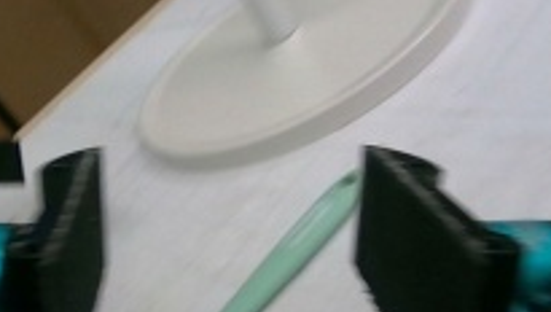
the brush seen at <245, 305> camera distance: 8.5 inches.
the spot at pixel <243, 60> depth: 14.2 inches.
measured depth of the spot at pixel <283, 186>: 10.3 inches.
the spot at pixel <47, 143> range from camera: 18.2 inches.
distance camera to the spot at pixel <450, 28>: 11.3 inches.
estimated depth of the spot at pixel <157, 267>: 10.2 inches.
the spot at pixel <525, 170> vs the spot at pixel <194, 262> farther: The spot at pixel <194, 262>.
